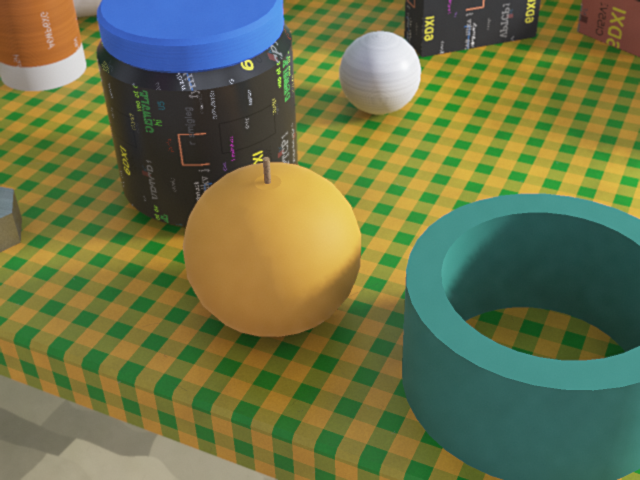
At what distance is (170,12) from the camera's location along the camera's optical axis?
1.237ft

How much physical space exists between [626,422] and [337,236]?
0.12m

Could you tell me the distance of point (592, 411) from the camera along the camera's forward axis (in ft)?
0.91

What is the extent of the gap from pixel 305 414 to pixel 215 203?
8.3 cm

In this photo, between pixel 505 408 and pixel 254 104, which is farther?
pixel 254 104

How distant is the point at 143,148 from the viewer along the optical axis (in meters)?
0.39

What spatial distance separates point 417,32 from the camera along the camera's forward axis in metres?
0.54

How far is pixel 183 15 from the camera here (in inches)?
14.74

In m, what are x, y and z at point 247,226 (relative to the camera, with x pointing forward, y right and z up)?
(0.323, -0.026, 0.005)

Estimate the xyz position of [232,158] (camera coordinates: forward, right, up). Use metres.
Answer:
(0.390, -0.037, 0.035)

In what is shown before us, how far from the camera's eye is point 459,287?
0.35 meters

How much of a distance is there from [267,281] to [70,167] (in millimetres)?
181

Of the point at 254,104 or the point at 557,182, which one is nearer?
the point at 254,104

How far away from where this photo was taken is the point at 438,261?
0.32 metres

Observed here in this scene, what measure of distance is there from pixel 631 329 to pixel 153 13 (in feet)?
0.74

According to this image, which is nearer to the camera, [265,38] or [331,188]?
[331,188]

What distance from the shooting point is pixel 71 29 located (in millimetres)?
517
